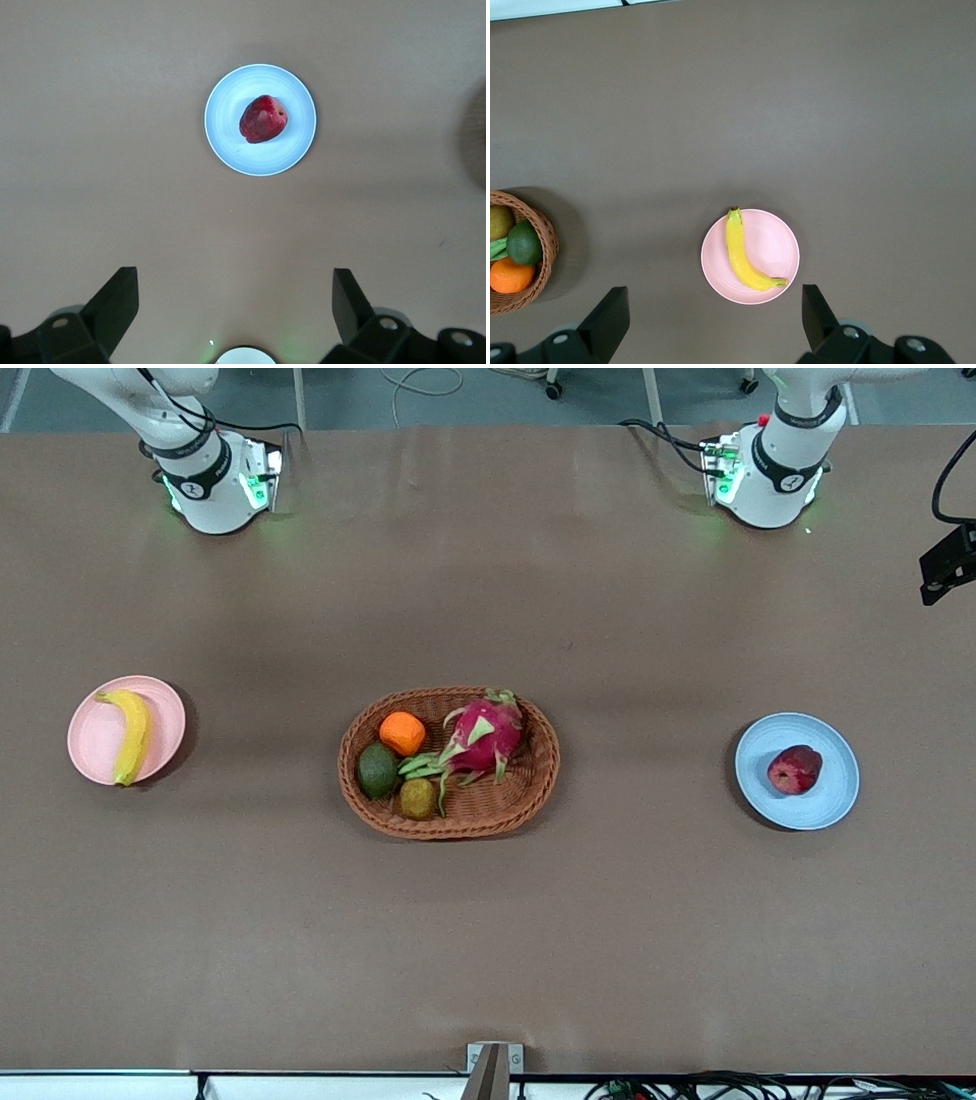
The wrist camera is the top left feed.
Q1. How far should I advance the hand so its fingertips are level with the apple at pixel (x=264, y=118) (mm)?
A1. Roughly 381 mm.

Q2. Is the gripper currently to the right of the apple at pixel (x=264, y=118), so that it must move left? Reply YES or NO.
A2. NO

